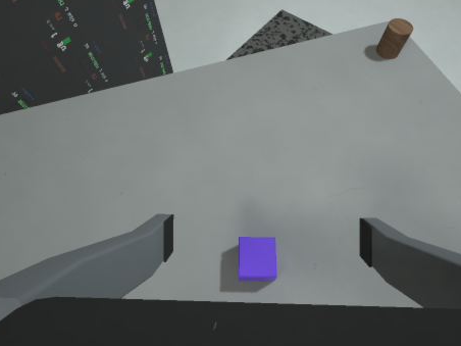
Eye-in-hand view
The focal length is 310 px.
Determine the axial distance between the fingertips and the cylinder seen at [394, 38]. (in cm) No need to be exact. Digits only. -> 22
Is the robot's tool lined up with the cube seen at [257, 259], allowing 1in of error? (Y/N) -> N.
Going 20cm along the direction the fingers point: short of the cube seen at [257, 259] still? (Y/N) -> N.
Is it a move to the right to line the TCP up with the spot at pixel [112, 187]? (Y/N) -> N.
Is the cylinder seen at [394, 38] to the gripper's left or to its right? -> right
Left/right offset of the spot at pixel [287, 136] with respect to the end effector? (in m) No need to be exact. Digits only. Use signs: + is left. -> -0.03
